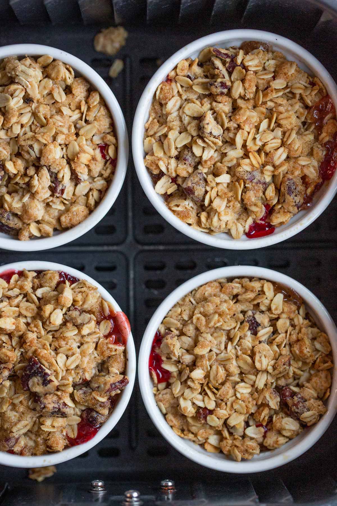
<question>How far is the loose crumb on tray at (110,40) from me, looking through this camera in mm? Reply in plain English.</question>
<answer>About 359 mm.</answer>
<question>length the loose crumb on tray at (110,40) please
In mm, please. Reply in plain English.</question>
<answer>Roughly 18 mm at its longest.</answer>
